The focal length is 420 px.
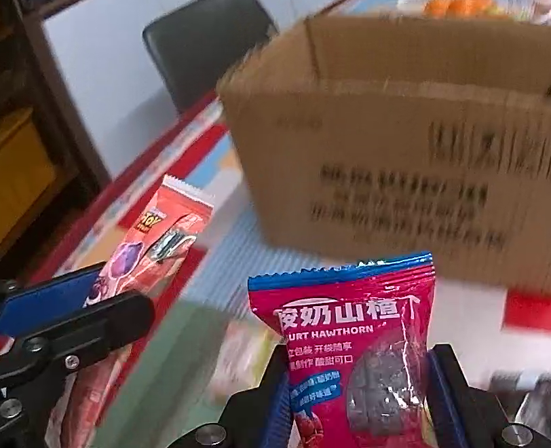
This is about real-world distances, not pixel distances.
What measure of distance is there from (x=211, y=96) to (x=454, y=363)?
611mm

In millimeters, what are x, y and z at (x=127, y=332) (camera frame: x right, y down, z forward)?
(-52, 36, 135)

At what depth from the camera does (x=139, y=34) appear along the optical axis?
3.530ft

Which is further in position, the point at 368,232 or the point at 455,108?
the point at 368,232

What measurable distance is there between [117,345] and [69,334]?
0.062ft

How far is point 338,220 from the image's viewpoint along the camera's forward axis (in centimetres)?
28.7

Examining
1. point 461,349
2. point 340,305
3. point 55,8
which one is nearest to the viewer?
point 340,305

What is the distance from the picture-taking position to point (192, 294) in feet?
1.130

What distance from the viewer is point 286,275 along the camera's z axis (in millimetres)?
120

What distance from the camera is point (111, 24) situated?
0.989 meters

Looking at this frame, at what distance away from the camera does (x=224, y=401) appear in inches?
10.40

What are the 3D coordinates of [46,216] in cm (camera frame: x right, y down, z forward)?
(-73.4, -3.0, 118.7)

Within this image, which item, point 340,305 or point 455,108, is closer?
point 340,305

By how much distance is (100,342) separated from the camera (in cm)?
12.2

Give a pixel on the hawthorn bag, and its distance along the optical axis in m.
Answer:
(356, 379), 0.103 m

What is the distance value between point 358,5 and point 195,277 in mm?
852

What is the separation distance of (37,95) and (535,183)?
3.924 feet

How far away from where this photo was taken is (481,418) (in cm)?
7.5
